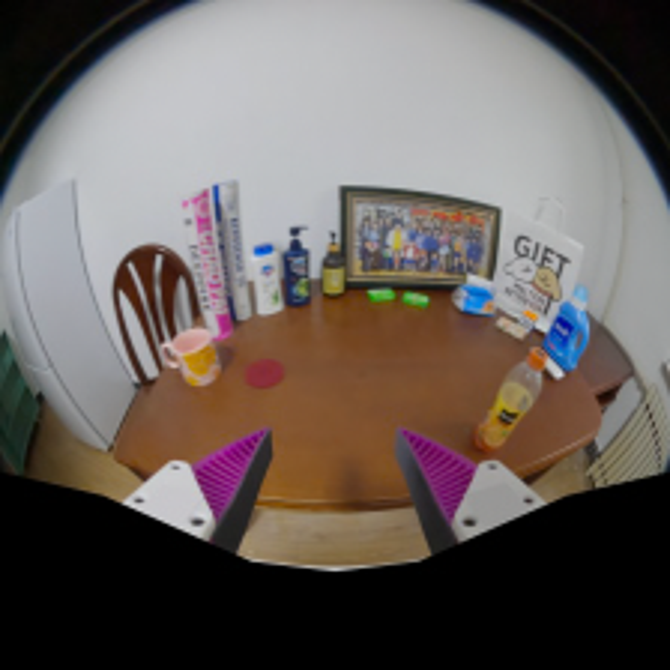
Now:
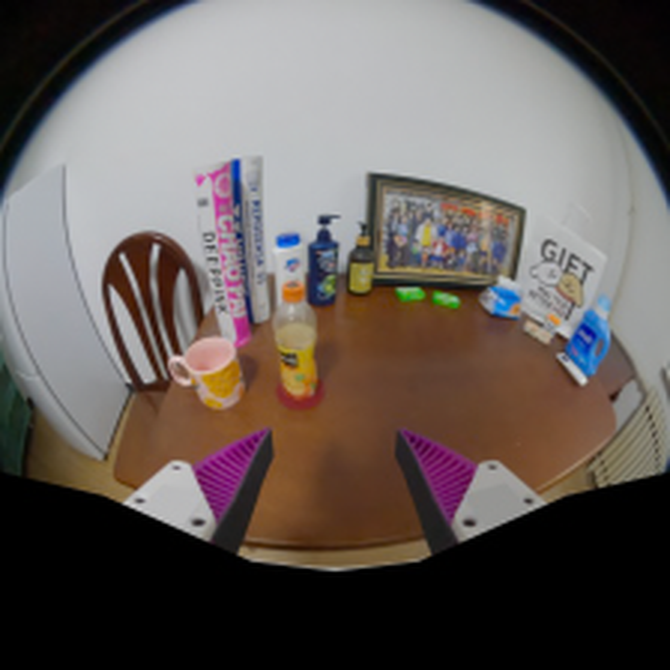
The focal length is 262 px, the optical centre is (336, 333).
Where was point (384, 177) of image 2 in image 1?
[354, 189]
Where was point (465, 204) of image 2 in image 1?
[435, 208]
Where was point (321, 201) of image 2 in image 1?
[296, 214]
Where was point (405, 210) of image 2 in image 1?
[375, 218]
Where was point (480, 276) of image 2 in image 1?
[455, 277]
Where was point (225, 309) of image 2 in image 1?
[209, 307]
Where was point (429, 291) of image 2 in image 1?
[399, 292]
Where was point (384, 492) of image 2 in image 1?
[319, 458]
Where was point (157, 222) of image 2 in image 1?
[160, 236]
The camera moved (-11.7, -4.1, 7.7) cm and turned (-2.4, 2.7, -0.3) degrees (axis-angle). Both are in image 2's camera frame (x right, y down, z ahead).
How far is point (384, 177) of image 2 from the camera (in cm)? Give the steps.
Match in image 1: (354, 189)
Lens distortion: too large to triangulate
Estimated depth ≈ 65.7 cm
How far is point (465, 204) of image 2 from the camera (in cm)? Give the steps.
Match in image 1: (435, 208)
Lens distortion: too large to triangulate
Estimated depth ≈ 71.0 cm
